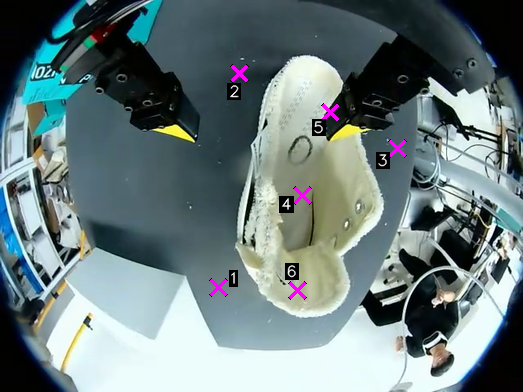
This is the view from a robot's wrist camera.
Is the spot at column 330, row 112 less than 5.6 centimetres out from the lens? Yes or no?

No.

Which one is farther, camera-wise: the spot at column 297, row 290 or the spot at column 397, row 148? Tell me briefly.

The spot at column 397, row 148 is further away.

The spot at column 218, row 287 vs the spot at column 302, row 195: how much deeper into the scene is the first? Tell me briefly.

The spot at column 218, row 287 is 8.2 centimetres farther back.

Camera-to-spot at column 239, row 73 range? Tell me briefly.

15.3 centimetres.

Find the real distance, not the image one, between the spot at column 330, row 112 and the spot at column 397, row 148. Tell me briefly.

They're about 15.4 centimetres apart.

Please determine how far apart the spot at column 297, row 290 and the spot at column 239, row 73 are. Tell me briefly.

I'd say 21.0 centimetres.

